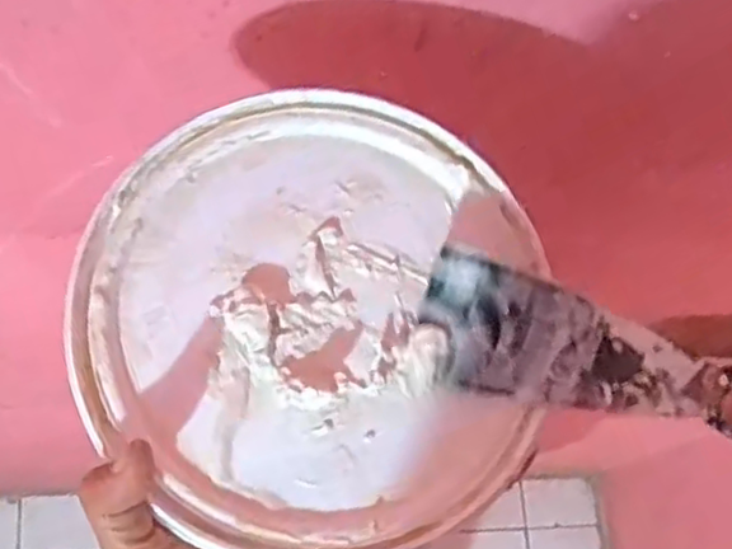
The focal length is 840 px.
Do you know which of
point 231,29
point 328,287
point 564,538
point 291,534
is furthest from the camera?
point 564,538

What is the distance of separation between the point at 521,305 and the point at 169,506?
143 mm

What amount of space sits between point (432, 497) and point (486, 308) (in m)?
0.071

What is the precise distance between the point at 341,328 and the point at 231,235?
5.5 cm

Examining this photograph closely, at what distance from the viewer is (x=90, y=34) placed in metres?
0.410

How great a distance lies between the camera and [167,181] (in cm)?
32.0

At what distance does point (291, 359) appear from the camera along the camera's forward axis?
12.18 inches

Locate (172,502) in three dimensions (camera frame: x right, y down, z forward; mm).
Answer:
(-67, 79, 284)

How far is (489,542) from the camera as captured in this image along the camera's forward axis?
2.091 meters

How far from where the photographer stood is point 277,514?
0.291 metres

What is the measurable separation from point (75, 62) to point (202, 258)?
176 mm

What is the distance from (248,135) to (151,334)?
86mm

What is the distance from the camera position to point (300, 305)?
0.314 metres

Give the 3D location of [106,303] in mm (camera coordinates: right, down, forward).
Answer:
(-95, 10, 304)

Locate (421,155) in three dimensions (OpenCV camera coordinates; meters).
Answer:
(0.021, -0.046, 0.335)

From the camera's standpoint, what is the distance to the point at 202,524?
0.935 feet

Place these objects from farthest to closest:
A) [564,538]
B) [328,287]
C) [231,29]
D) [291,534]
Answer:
[564,538] → [231,29] → [328,287] → [291,534]

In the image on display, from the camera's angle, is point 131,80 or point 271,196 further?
point 131,80

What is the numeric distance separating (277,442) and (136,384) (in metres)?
0.056

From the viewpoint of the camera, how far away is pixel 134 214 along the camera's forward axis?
314 mm

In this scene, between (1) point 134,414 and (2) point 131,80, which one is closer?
(1) point 134,414

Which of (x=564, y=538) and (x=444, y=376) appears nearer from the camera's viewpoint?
(x=444, y=376)

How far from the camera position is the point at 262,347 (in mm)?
305
